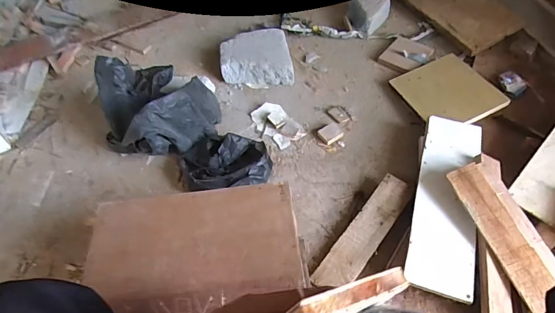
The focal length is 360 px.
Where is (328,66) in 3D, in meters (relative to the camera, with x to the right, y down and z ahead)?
(0.150, -0.263, 1.055)

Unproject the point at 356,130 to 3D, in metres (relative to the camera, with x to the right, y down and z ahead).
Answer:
(0.201, -0.067, 0.920)

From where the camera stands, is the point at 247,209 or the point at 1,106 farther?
the point at 1,106

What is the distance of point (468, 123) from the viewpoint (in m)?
0.833

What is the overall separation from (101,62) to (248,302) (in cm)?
62.9

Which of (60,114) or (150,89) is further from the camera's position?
(60,114)

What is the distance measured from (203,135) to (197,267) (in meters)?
0.404

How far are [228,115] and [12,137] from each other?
0.585 metres

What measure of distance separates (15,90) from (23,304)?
3.215 feet

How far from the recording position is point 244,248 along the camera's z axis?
1.775 feet

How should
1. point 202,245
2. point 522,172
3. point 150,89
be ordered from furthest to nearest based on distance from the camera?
point 150,89
point 522,172
point 202,245

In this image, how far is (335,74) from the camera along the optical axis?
103.4 centimetres

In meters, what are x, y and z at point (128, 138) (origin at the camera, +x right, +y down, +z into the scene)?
(-0.337, -0.040, 0.813)

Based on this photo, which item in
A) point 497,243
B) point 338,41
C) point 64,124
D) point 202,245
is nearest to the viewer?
point 202,245

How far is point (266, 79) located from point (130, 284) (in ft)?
2.220

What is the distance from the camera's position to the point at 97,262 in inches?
21.16

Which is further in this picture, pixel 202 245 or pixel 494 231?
pixel 494 231

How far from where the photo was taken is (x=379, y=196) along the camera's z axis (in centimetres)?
77.6

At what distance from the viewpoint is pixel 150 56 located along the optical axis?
1.168 m

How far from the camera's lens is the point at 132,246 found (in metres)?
0.553

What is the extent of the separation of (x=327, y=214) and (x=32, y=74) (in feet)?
3.333

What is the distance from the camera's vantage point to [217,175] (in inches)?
31.90

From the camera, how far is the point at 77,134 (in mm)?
967
